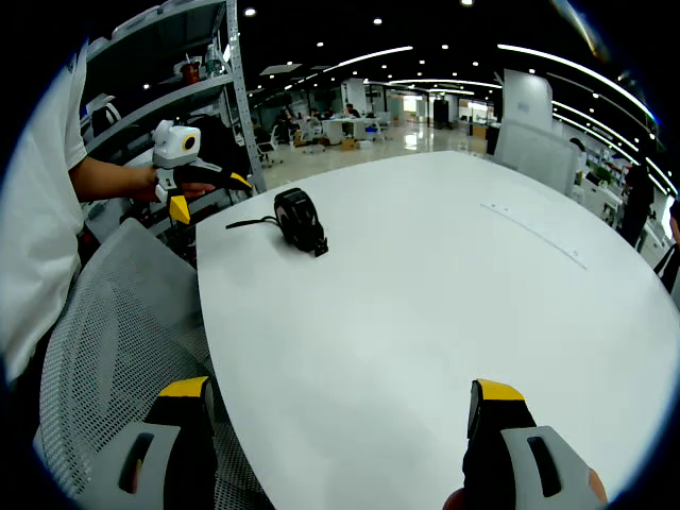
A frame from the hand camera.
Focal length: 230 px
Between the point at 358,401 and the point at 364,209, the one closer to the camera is the point at 358,401.
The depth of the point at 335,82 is 173.5 inches.
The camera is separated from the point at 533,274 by 9.5 inches.
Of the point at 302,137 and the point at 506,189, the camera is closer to the point at 506,189.
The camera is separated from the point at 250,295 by 11.3 inches.
